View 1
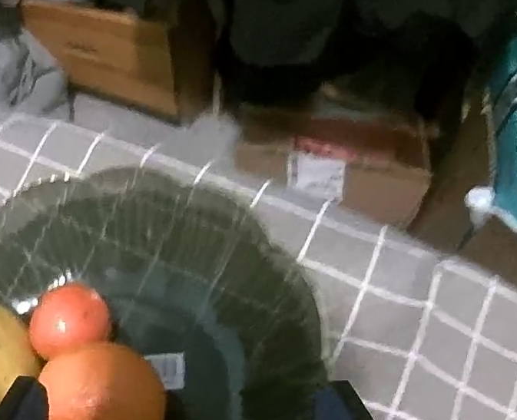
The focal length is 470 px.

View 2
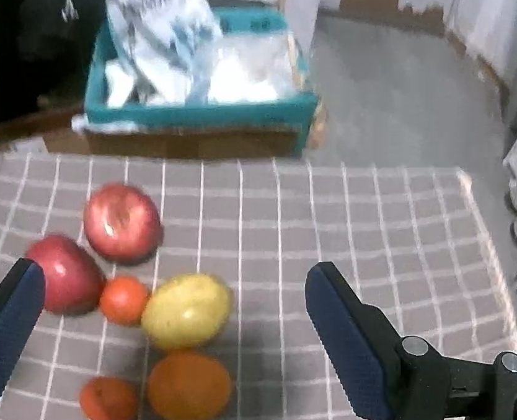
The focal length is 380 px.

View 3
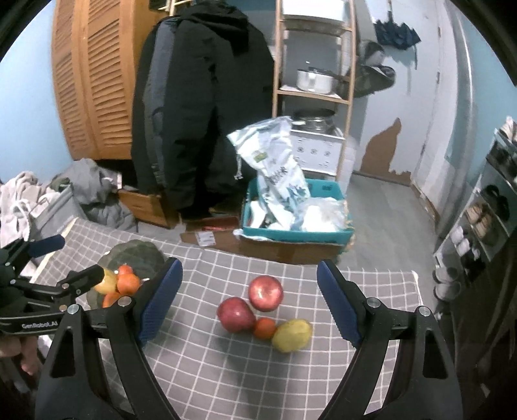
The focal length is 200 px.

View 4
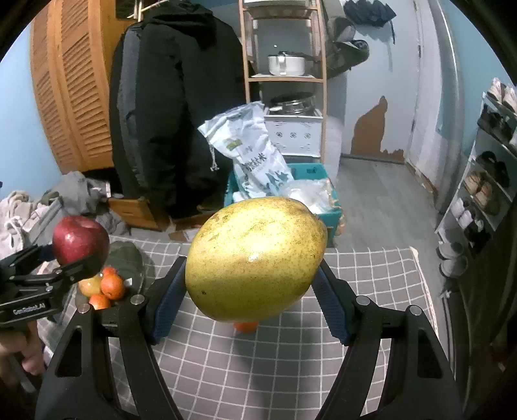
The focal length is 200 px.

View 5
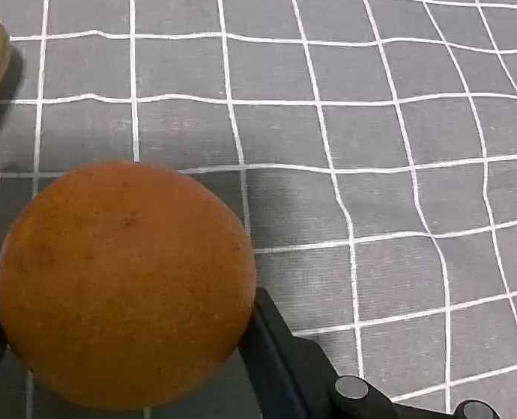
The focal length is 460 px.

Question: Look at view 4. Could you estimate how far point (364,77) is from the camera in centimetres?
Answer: 105.3 cm

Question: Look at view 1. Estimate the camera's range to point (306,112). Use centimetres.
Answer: 72.2 cm

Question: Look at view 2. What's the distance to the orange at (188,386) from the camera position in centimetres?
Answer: 25.3 cm

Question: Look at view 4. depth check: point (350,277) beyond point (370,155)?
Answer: No

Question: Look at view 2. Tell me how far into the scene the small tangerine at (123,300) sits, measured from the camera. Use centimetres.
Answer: 29.6 cm

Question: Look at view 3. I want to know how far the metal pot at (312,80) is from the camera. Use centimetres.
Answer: 60.6 cm

